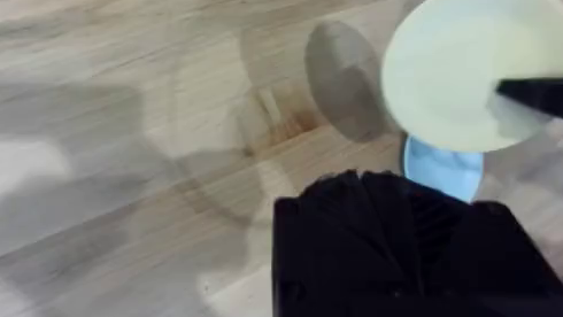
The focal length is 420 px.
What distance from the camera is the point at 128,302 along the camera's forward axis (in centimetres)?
29.7

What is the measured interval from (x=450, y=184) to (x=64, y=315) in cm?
37.3

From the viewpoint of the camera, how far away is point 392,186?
0.170 metres

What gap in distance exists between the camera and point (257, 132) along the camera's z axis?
34.1cm

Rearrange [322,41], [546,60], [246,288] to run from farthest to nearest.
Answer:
[322,41] → [246,288] → [546,60]

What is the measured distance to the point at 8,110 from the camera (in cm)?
25.5

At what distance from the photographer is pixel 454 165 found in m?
0.450

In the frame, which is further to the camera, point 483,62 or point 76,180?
point 483,62

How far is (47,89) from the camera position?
265 millimetres

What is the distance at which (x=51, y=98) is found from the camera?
0.873 feet

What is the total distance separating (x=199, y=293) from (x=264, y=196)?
0.298ft

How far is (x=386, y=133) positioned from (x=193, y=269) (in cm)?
22.0

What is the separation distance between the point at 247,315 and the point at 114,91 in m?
0.204

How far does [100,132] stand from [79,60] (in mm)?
50

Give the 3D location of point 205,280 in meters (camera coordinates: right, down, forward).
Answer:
(-0.060, 0.095, 0.325)

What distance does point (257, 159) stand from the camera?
0.342 m

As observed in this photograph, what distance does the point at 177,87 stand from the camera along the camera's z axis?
12.09 inches

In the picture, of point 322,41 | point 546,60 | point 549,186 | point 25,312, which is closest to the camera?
point 25,312

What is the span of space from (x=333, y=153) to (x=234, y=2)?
15.4 centimetres

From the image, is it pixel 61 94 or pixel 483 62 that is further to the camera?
pixel 483 62

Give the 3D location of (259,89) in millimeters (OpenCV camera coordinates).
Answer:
(-19, -57, 340)

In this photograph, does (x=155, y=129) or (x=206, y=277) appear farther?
(x=206, y=277)

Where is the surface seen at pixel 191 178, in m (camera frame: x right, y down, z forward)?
(-0.069, 0.015, 0.315)
